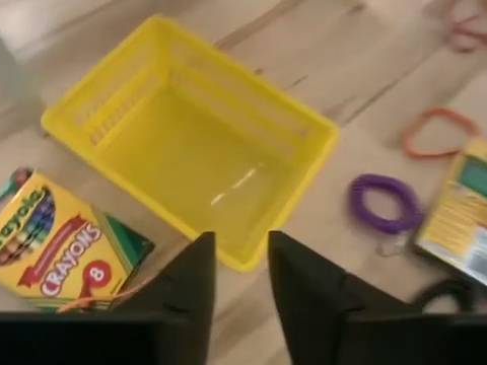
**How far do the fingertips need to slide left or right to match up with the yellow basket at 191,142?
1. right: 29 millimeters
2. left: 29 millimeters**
2

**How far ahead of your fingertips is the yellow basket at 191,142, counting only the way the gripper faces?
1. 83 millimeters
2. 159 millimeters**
2

